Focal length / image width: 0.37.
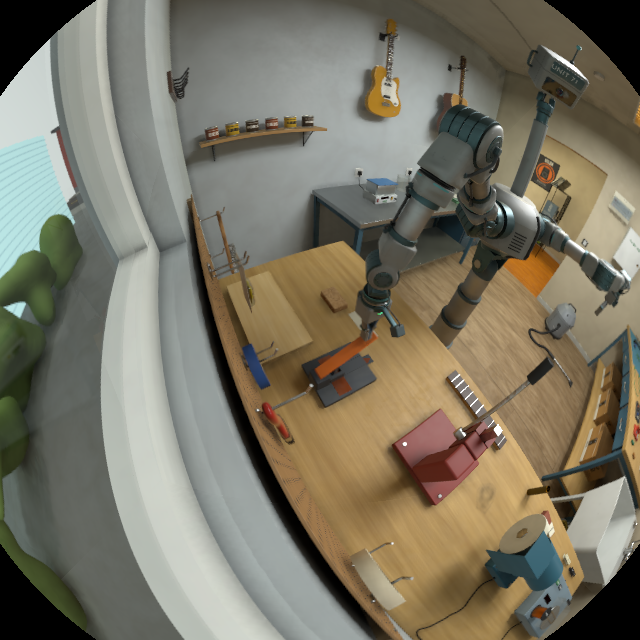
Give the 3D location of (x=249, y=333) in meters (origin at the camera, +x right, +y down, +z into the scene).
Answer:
(-0.250, 0.048, 0.809)

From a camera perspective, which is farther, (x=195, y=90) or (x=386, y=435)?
(x=195, y=90)

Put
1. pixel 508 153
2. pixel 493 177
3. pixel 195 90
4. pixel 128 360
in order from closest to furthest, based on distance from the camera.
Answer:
1. pixel 128 360
2. pixel 195 90
3. pixel 508 153
4. pixel 493 177

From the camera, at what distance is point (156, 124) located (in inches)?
8.78

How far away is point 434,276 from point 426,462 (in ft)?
7.827

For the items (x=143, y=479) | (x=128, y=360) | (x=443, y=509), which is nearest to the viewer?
(x=143, y=479)

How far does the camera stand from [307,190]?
1.691m

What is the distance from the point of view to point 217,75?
734mm

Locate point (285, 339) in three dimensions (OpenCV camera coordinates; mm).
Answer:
(-118, 67, 800)

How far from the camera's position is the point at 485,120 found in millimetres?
190

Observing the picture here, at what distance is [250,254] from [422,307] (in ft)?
5.454

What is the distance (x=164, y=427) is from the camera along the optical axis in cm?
17.2

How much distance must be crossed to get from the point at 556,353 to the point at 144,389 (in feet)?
11.342

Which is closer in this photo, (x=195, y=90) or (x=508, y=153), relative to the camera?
(x=195, y=90)

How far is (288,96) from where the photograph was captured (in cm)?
103.5

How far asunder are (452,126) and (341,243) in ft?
3.242

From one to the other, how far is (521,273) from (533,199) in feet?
8.418

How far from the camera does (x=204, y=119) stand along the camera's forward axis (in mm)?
929

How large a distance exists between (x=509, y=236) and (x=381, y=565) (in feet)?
3.382

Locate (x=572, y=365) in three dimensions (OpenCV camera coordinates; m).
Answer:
(3.175, 0.572, 1.681)

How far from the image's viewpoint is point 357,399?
0.695 metres

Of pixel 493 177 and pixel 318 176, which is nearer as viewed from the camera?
pixel 318 176

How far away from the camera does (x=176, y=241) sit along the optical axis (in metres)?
0.382
